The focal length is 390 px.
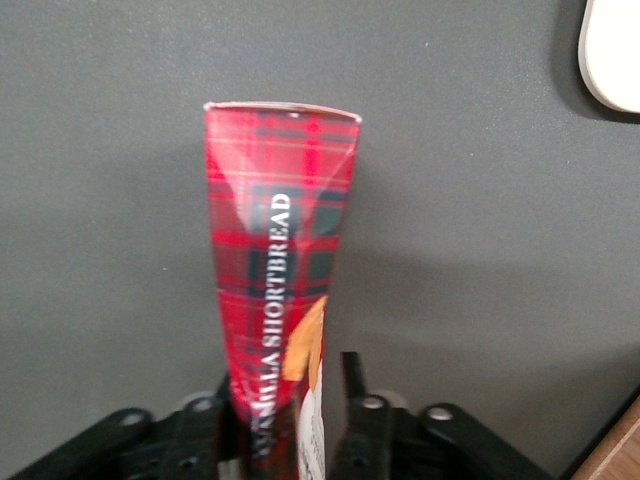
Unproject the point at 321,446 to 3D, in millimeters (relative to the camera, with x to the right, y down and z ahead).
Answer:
(-1, 95, 181)

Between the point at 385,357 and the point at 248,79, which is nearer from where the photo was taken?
the point at 248,79

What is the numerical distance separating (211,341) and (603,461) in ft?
0.82

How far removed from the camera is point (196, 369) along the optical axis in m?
0.22

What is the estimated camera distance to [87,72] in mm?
181

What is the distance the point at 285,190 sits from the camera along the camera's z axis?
0.317 ft

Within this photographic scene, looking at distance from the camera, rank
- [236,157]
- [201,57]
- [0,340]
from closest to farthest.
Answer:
[236,157]
[201,57]
[0,340]

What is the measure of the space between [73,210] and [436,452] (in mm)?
194

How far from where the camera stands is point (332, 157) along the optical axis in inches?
3.89

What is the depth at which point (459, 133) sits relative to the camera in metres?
0.20

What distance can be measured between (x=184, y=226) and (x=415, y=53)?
146 mm

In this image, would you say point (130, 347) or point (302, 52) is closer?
point (302, 52)

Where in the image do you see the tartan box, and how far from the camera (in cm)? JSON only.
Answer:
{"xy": [281, 230], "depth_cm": 9.8}

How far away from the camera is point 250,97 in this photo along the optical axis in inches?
7.46

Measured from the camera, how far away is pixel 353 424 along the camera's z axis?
0.343ft

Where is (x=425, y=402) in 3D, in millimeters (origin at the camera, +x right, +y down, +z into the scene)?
(62, 95, 235)

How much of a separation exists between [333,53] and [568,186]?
147 millimetres

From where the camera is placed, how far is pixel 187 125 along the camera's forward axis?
0.19 metres
